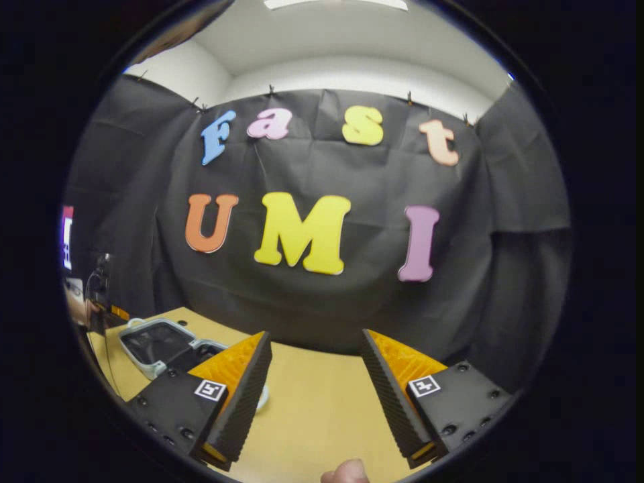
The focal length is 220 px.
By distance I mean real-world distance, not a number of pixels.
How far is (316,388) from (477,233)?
994 millimetres

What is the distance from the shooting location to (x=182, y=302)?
94.3cm

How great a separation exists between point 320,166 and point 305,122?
348 mm

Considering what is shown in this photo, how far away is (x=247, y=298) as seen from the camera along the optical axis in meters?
0.840

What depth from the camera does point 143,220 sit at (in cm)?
95.1

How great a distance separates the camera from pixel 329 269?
31.00 inches

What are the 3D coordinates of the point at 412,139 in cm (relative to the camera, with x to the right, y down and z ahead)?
(45.4, -57.2, 86.2)

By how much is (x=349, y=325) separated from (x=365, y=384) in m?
0.289

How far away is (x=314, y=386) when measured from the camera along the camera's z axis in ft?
1.680

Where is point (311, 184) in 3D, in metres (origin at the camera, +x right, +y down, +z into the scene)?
(-0.043, -0.269, 0.851)

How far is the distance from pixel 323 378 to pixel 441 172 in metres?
1.073

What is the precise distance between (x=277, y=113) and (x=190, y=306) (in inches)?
52.04

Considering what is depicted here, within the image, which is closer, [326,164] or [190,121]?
[326,164]

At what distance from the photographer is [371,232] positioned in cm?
78.4

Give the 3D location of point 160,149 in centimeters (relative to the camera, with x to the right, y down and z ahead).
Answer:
(-110.2, -72.2, 99.0)

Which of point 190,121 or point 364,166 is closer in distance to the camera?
point 364,166

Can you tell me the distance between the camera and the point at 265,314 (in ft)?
2.679

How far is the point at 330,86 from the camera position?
997 millimetres

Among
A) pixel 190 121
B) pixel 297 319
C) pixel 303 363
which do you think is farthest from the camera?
pixel 190 121

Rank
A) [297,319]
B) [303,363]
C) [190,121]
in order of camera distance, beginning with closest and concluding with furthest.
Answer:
1. [303,363]
2. [297,319]
3. [190,121]

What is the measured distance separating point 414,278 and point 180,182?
4.579ft

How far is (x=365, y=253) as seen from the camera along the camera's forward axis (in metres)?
0.776
